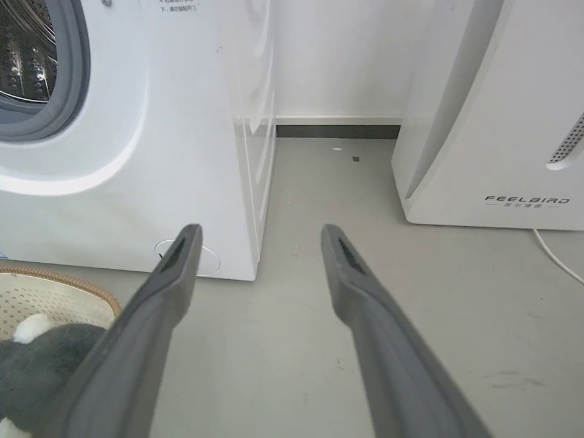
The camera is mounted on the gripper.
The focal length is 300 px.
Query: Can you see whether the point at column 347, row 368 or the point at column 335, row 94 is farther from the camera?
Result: point at column 335, row 94
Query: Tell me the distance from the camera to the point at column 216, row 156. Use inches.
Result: 13.2
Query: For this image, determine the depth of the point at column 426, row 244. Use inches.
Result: 25.6
